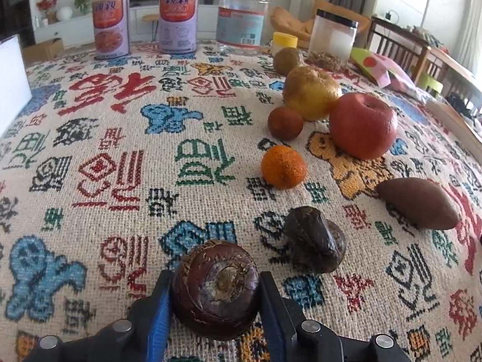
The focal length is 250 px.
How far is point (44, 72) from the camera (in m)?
0.329
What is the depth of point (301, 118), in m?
0.207
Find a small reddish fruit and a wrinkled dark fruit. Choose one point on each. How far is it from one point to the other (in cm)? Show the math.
Small reddish fruit: at (285, 122), depth ≈ 20.2 cm
Wrinkled dark fruit: at (316, 240), depth ≈ 11.6 cm
Difference across the image ≈ 9.2 cm
Depth difference = 20.2 - 11.6 = 8.6 cm
Total distance = sqrt(difference across the image^2 + depth difference^2) = sqrt(9.2^2 + 8.6^2) = 12.6 cm
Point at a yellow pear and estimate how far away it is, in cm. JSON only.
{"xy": [309, 93], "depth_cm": 21.4}
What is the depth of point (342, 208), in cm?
17.1
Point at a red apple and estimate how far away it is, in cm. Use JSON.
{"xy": [363, 125], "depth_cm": 18.1}
